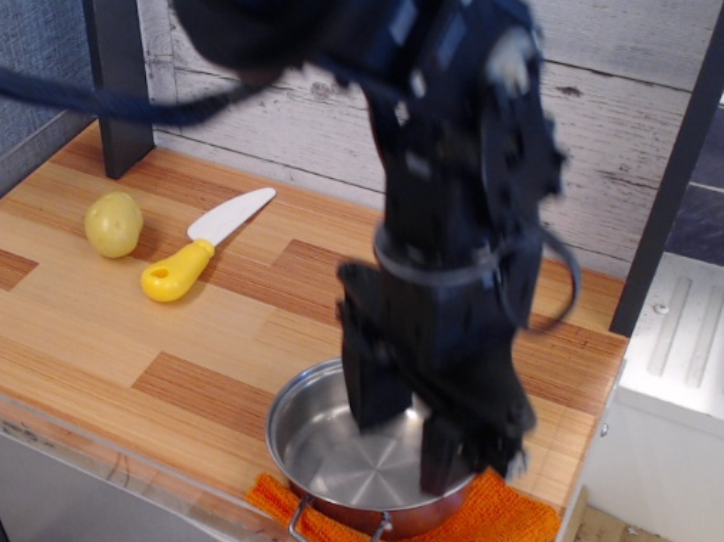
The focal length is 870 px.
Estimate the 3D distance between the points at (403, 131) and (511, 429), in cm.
10.1
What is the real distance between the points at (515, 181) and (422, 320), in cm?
5.9
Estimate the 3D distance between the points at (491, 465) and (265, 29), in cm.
19.1
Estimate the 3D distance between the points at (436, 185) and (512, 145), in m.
0.026
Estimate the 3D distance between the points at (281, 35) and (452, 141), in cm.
10.8
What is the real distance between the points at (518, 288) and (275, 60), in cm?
16.0
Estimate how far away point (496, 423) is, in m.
0.284
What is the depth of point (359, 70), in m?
0.208
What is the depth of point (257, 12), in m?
0.156
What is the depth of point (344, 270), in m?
0.339
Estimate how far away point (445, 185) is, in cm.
24.6
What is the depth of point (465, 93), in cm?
21.0
